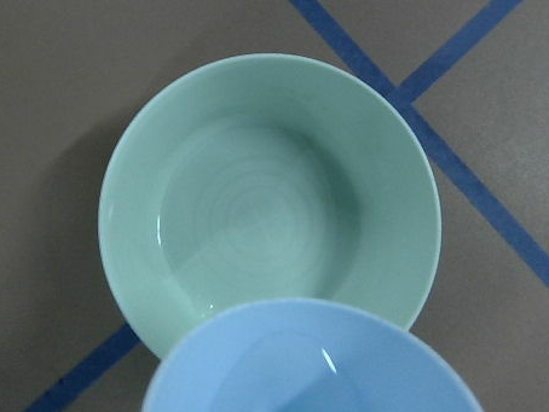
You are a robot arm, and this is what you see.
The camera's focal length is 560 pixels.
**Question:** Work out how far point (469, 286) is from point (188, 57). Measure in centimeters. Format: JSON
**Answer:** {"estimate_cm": 16}

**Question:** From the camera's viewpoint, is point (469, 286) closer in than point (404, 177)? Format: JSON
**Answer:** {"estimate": false}

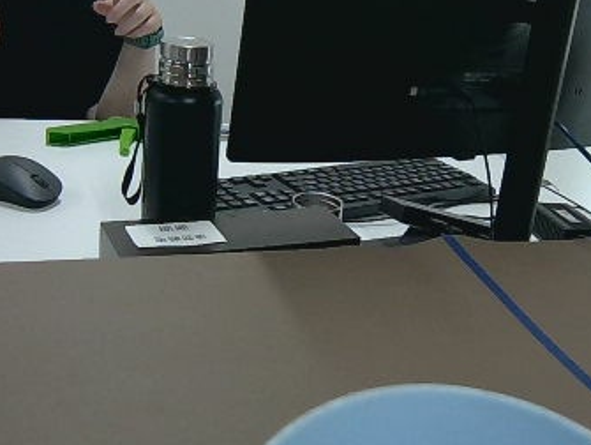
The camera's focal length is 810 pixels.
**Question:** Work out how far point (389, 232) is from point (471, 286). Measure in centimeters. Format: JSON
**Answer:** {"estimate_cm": 32}

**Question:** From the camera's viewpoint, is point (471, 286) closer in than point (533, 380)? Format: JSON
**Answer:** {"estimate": false}

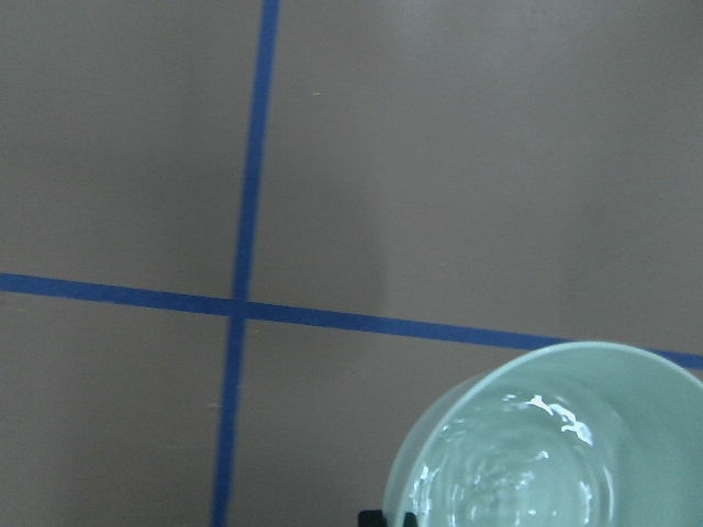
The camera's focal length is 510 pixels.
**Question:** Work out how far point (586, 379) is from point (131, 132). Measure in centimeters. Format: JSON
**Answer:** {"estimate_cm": 27}

